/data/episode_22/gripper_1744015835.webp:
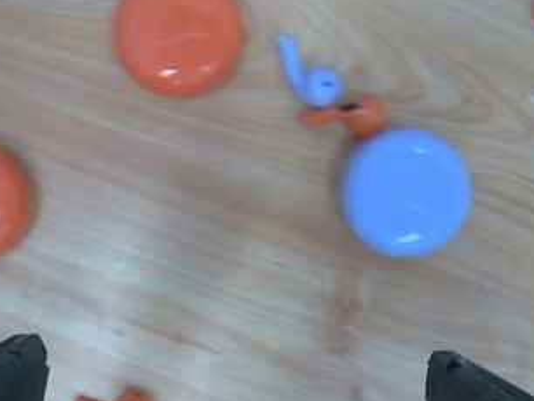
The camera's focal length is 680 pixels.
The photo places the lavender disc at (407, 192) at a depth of two hundred fifty-nine millimetres.
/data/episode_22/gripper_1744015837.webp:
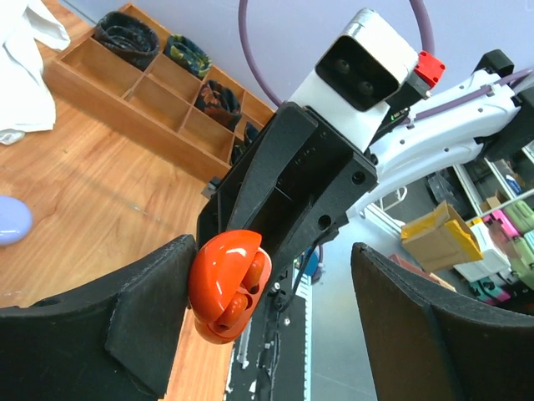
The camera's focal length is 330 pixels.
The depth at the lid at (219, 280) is one hundred twenty-seven millimetres.
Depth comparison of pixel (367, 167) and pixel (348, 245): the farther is pixel (348, 245).
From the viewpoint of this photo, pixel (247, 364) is three hundred ninety-seven millimetres away.
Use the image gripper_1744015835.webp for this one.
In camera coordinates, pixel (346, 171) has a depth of two hundred sixty-six millimetres.
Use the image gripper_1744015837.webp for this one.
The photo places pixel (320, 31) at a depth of six hundred two millimetres.
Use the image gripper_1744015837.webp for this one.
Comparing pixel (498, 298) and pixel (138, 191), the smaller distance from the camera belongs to pixel (138, 191).
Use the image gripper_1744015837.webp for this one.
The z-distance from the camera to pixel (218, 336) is one hundred thirty-eight millimetres.
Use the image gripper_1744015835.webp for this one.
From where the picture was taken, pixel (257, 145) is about two hundred seventy-seven millimetres away.
